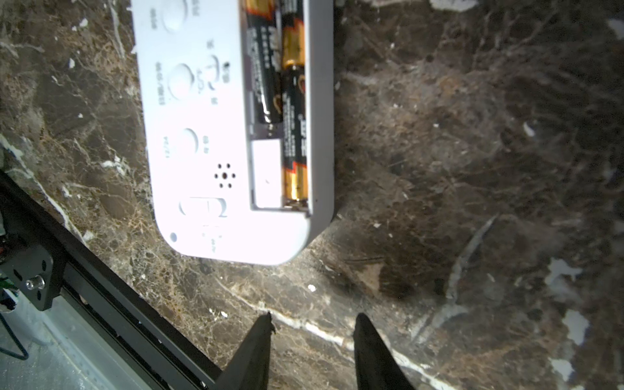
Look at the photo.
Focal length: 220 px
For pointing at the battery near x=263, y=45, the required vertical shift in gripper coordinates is up.
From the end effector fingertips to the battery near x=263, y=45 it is 0.103m.
